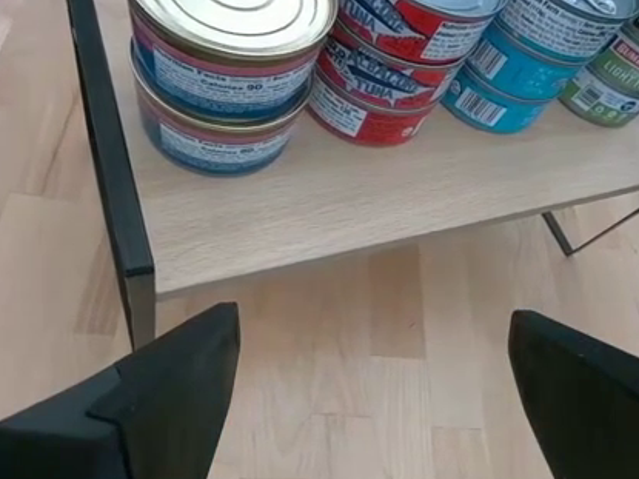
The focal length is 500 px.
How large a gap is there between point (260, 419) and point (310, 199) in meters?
0.17

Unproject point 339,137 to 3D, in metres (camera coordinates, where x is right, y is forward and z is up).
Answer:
(0.012, 0.284, 0.058)

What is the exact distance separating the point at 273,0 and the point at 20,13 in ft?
1.19

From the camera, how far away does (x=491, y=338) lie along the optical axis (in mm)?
421

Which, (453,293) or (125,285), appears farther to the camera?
(453,293)

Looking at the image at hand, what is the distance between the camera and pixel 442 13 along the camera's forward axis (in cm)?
21.2

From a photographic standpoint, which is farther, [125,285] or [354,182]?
[354,182]

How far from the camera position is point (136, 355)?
0.08 meters

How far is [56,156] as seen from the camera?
393 mm

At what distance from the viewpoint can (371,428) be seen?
36.0 cm

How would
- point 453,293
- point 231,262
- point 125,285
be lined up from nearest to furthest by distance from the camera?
point 125,285 < point 231,262 < point 453,293

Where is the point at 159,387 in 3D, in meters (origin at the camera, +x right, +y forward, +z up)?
(-0.021, 0.067, -0.020)

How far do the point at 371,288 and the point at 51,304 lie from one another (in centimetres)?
23.6

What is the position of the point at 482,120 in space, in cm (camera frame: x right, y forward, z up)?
(10.3, 31.2, 7.5)

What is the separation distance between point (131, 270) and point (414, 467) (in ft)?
0.87

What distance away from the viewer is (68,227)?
0.37m

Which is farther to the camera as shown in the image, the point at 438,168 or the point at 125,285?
the point at 438,168

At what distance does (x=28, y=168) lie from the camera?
1.254 feet

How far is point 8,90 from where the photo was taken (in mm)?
408

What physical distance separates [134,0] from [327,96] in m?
0.11

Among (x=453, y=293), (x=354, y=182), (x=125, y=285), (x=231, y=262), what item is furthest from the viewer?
(x=453, y=293)

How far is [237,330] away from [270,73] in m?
0.13

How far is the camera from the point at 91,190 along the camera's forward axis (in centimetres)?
38.8
